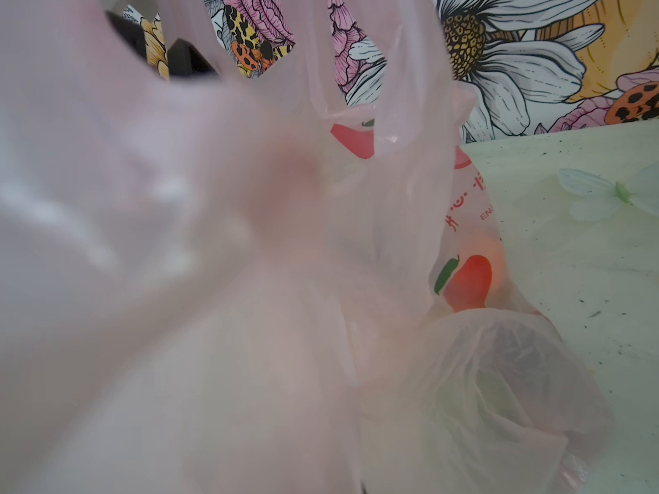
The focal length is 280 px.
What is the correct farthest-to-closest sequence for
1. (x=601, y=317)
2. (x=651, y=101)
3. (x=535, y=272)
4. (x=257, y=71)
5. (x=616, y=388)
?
(x=257, y=71) → (x=651, y=101) → (x=535, y=272) → (x=601, y=317) → (x=616, y=388)

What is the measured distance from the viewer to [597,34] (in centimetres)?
33.2

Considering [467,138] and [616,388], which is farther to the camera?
[467,138]

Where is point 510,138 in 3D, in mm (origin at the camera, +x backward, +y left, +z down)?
(-447, -274, -153)

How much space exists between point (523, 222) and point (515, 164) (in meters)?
0.10

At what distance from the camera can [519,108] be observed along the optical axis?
41.4cm

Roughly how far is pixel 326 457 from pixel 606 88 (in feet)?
1.65

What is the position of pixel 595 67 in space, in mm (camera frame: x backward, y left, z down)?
(-353, -312, -197)

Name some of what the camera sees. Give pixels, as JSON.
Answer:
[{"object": "dark fruit", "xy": [517, 344]}]

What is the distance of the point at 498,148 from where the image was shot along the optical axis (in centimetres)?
42.9

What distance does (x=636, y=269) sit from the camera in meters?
0.27

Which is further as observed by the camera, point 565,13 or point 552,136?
point 552,136

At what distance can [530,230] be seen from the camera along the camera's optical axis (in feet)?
1.09

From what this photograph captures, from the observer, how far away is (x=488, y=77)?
40.1 centimetres

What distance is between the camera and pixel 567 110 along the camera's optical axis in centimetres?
39.5

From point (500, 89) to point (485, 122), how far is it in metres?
0.05

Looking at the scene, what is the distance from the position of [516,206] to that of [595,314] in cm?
14.5

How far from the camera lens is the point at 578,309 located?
26.4 cm
